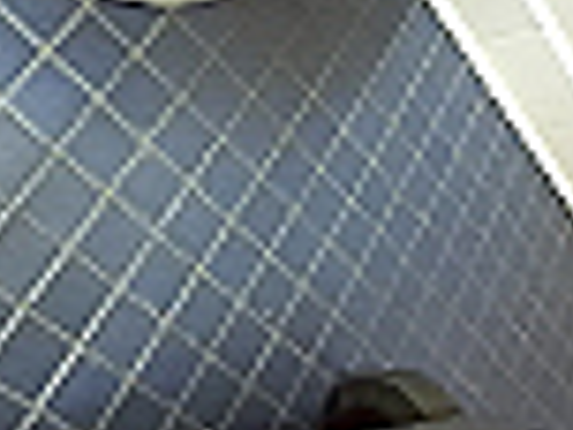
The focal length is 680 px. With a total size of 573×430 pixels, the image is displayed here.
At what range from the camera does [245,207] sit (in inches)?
24.06

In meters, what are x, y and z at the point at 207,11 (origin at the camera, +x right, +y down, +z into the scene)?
(-0.070, -0.180, 0.590)

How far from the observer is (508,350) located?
86.2cm

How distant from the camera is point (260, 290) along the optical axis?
24.36 inches

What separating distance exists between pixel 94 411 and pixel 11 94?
0.245 meters

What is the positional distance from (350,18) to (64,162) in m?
0.344

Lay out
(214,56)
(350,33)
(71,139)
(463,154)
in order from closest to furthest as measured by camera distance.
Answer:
1. (71,139)
2. (214,56)
3. (350,33)
4. (463,154)

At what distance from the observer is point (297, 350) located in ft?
2.119

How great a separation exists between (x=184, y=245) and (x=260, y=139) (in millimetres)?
123

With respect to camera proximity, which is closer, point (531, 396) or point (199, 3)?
point (199, 3)

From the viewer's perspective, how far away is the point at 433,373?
76.7 centimetres

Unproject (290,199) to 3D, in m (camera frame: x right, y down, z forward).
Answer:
(0.004, -0.015, 0.644)

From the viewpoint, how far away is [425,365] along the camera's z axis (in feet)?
2.494

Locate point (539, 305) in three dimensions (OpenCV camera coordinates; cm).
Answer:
(34.2, 12.2, 91.0)

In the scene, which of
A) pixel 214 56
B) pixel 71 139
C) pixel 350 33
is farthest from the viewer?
pixel 350 33

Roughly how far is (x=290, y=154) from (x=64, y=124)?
0.716ft

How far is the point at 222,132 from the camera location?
0.597 metres

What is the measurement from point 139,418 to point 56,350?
3.56 inches

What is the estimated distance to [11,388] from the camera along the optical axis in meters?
0.485

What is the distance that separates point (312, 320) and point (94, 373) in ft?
0.720

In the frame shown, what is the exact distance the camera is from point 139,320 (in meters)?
0.546

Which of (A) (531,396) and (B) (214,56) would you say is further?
(A) (531,396)
